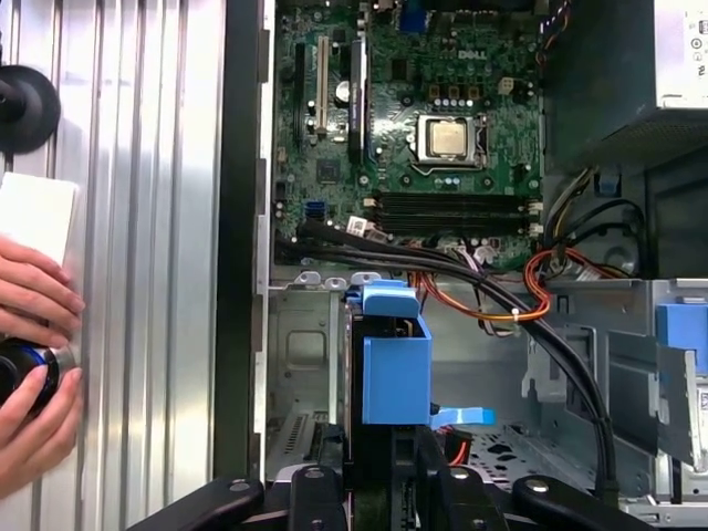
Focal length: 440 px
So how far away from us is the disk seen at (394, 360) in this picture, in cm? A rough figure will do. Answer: Somewhere near 12 cm.
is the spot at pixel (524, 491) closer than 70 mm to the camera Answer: no
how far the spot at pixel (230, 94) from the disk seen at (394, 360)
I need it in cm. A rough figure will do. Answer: approx 19 cm
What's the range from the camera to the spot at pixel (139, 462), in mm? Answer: The depth is 401 mm.
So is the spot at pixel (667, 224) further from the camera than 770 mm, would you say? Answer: no
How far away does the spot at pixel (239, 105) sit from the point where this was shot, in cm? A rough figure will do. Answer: 24 cm.
